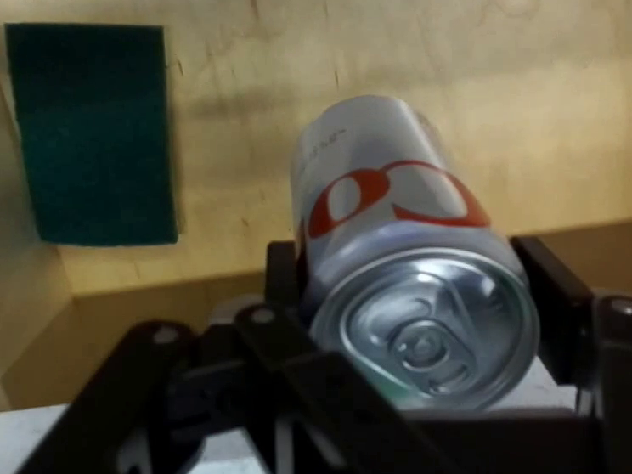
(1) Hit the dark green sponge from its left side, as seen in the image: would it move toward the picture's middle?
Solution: yes
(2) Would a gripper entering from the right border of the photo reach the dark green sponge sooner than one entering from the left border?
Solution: no
